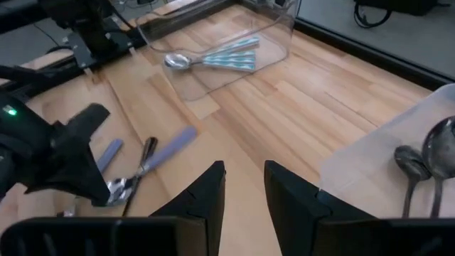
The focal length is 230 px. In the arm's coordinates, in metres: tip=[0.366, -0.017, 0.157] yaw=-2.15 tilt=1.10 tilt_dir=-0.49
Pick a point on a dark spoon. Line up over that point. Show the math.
Dark spoon: at (407, 156)
Where the gripper would land: below the picture
Error right in the picture ≈ 0.174 m
Error up in the picture ≈ 0.095 m
Picture right, in the arm's axes = (cos(yaw), sin(yaw)) = (cos(-2.15), sin(-2.15)) = (-0.547, -0.837)
Picture up, in the arm's axes = (-sin(yaw), cos(yaw)) = (0.837, -0.547)
Move = error right × picture right + error up × picture up = 0.174 × (-0.547, -0.837) + 0.095 × (0.837, -0.547) = (-0.016, -0.198) m
Goal = tip + move = (0.366, -0.017) + (-0.016, -0.198) = (0.350, -0.215) m
Distance to move = √((-0.016)² + (-0.198)²) = 0.199 m
Lined up to begin with (within 0.02 m)? 0.199 ≥ 0.02, so no
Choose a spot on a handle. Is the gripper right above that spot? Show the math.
Handle: at (188, 134)
Where the gripper would land: below the picture
Error right in the picture ≈ -0.099 m
Error up in the picture ≈ 0.173 m
Picture right, in the arm's axes = (cos(yaw), sin(yaw)) = (cos(-2.15), sin(-2.15)) = (-0.547, -0.837)
Picture up, in the arm's axes = (-sin(yaw), cos(yaw)) = (0.837, -0.547)
Move = error right × picture right + error up × picture up = -0.099 × (-0.547, -0.837) + 0.173 × (0.837, -0.547) = (0.199, -0.012) m
Goal = tip + move = (0.366, -0.017) + (0.199, -0.012) = (0.565, -0.029) m
Distance to move = √(0.199² + (-0.012)²) = 0.199 m
Lined up (within 0.02 m)? 0.199 ≥ 0.02, so no
